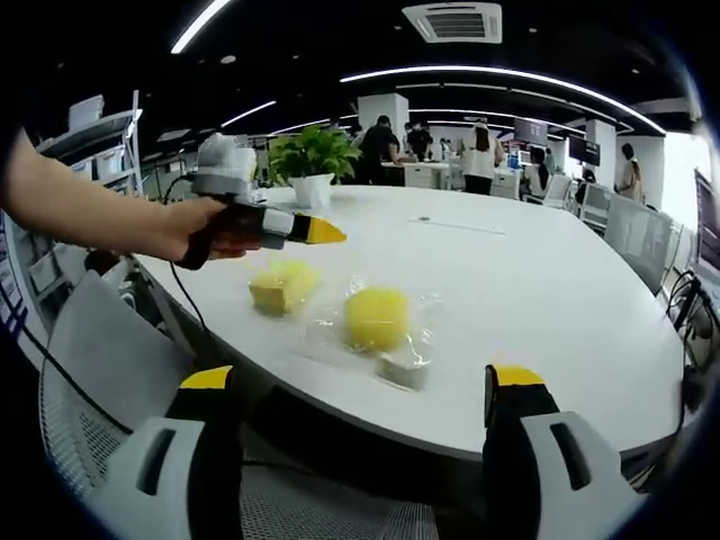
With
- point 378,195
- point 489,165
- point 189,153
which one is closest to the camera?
point 378,195

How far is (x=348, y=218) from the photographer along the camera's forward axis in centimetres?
73.0

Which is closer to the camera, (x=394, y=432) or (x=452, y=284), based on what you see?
(x=394, y=432)

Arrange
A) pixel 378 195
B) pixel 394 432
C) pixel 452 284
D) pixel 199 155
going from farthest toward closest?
pixel 378 195, pixel 452 284, pixel 199 155, pixel 394 432

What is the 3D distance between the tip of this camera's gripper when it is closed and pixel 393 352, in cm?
13.4

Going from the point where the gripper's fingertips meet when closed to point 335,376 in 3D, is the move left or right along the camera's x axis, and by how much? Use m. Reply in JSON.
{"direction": "left", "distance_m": 0.038}

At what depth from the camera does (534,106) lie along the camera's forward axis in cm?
375.0

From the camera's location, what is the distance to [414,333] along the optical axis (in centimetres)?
27.6

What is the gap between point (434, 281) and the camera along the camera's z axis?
14.83 inches

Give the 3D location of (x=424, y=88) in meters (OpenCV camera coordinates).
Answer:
(1.506, -4.239, 4.358)

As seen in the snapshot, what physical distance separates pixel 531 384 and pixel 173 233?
28.8 centimetres

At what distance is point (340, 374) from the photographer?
0.229m

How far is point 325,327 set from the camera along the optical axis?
29.6 cm

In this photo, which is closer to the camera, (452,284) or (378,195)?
(452,284)

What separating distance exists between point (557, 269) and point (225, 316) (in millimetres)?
627

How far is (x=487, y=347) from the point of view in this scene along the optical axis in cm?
23.9

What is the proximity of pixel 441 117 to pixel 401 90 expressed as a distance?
1.397m

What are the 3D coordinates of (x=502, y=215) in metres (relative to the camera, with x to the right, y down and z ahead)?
(0.490, -0.175, 0.710)

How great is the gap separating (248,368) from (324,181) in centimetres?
76.2

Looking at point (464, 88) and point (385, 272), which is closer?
point (385, 272)

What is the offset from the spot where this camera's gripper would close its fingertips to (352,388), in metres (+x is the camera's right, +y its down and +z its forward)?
(-0.020, 0.066, 0.084)

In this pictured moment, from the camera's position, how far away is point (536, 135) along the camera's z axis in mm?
2189

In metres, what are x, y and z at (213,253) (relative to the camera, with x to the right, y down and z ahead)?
(-0.180, -0.015, 0.247)

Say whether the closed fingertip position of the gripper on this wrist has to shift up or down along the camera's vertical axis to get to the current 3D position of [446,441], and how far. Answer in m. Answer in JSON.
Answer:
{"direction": "down", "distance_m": 0.093}

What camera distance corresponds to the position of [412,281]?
38.1 cm

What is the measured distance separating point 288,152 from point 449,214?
1.985 feet

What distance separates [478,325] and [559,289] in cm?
20.9
